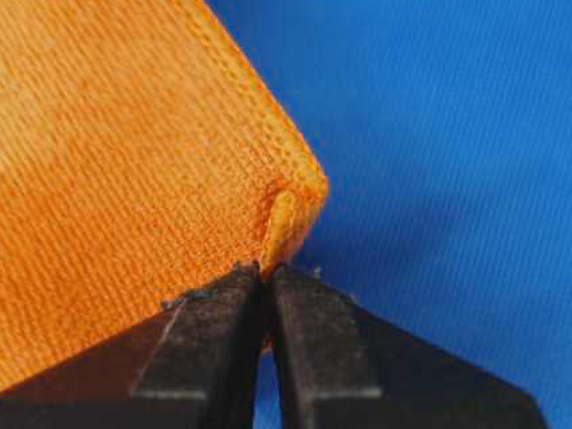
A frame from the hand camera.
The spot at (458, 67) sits eight inches from the camera.
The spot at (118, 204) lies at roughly seven inches from the camera.
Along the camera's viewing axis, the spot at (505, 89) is eight inches out.
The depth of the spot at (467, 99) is eight inches.
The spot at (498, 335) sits eight inches from the camera.
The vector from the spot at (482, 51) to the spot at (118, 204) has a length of four inches.
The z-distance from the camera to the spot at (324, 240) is eight inches.
